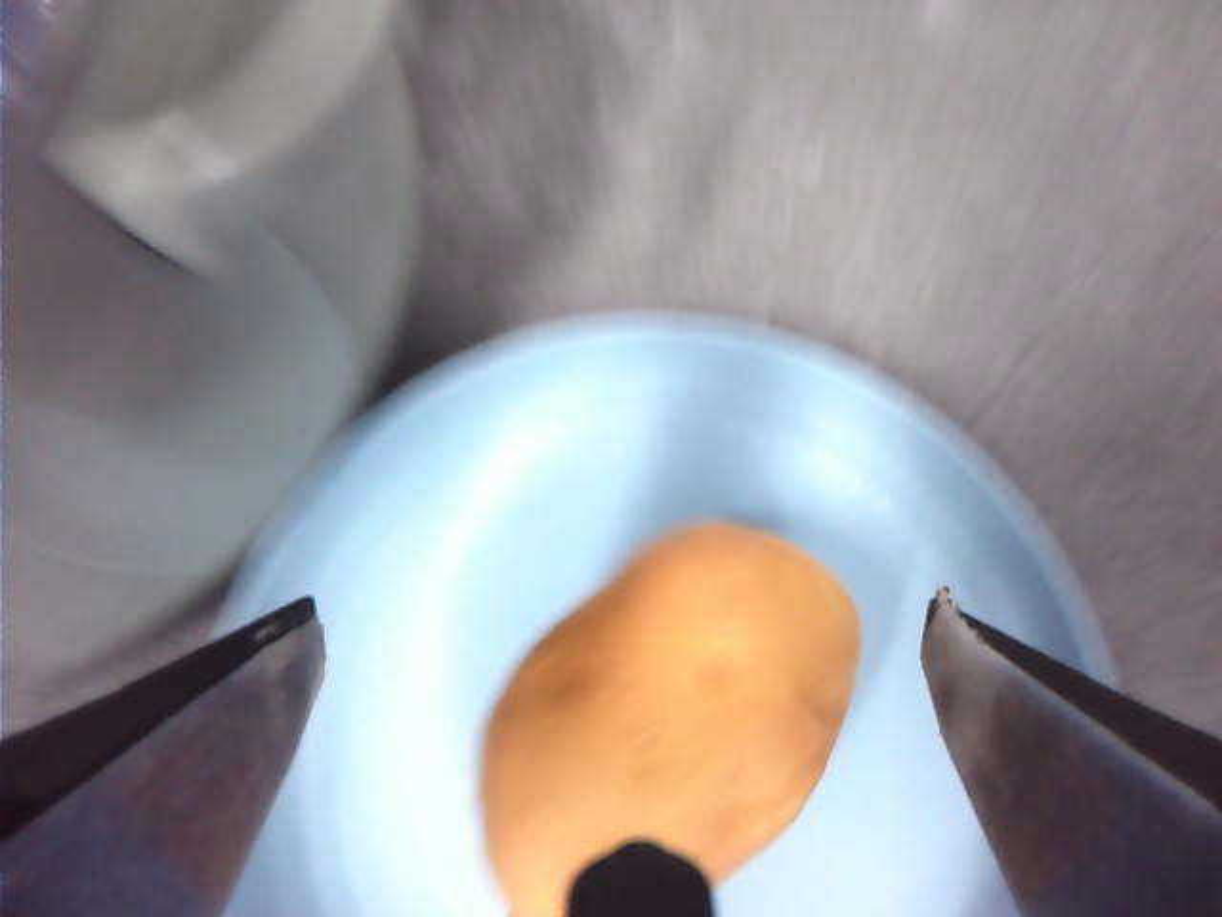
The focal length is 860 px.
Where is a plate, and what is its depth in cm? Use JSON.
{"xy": [499, 488], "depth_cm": 22.8}
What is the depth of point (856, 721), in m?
0.21
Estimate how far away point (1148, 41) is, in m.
0.25
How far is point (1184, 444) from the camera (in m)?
0.22
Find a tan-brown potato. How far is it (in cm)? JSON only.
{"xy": [673, 717], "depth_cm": 15.8}
